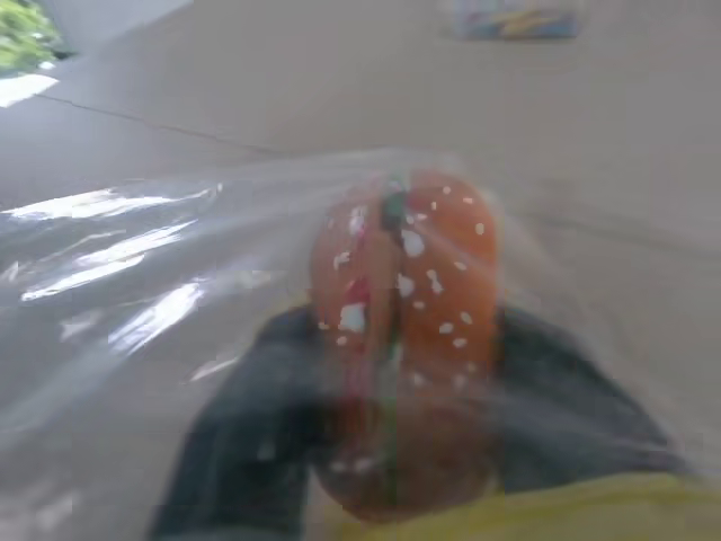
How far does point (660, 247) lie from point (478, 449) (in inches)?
4.80

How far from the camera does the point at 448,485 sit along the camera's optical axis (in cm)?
7.1

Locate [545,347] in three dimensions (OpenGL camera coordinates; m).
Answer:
(0.030, -0.012, -0.069)

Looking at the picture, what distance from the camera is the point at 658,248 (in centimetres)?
14.9

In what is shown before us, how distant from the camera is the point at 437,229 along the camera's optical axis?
7.3 cm

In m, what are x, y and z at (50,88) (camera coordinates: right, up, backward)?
(-0.326, 0.194, -0.470)

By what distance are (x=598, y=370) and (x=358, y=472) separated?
1.64 inches

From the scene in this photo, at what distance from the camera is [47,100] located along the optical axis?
44.1 cm

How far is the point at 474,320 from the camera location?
0.067 m

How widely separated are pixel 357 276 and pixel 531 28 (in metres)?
0.291

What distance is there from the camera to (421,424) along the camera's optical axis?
6.9 cm

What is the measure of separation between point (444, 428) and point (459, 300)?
20mm

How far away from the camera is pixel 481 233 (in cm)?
7.5

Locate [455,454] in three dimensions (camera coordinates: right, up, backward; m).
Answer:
(0.016, -0.029, -0.069)

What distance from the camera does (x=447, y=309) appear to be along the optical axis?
0.067 metres

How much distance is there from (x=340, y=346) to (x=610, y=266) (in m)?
0.118

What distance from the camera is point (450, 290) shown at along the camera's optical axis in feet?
0.223
